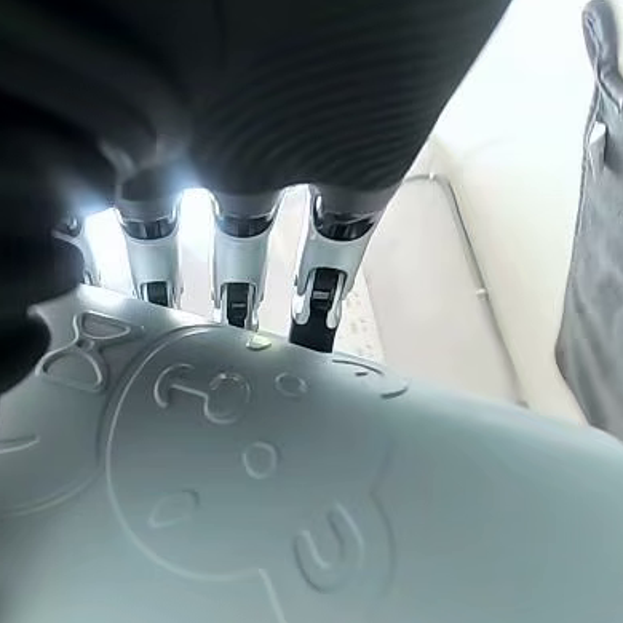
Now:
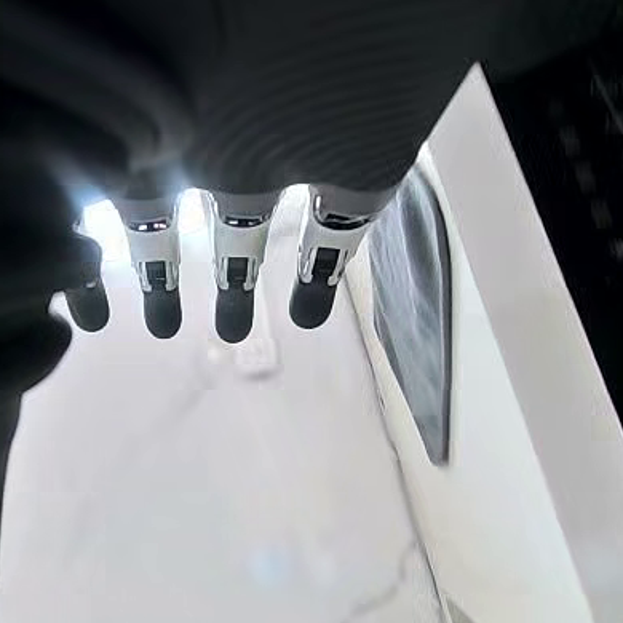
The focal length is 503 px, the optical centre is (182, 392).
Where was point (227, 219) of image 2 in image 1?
on the gripper
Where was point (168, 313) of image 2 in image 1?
moved
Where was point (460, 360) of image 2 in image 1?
out of view
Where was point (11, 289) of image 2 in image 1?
on the gripper
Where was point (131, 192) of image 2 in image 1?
on the gripper
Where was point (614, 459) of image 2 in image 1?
out of view
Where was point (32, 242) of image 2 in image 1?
on the gripper
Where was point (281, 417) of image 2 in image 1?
hidden
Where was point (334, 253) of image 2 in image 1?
on the gripper
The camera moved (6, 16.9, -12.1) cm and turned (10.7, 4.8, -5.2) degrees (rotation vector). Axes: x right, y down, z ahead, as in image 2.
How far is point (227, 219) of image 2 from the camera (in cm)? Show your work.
In image 1: it moves with the camera, so can't triangulate
Depth by eye ≈ 14.8 cm
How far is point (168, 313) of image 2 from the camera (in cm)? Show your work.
In image 1: it moved, so can't triangulate
Depth by eye ≈ 17.7 cm
